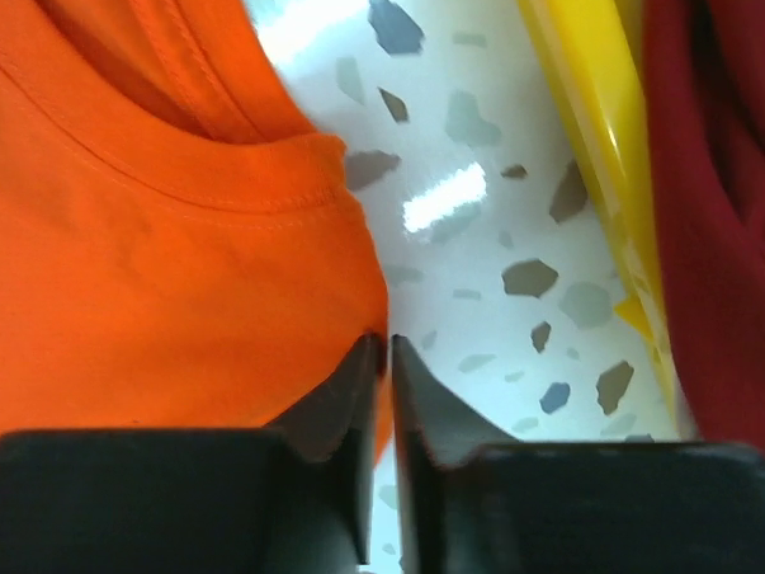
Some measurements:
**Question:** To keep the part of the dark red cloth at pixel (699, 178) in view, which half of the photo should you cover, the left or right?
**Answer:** left

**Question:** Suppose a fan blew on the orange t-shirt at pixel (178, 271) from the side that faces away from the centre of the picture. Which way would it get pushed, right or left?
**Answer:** right

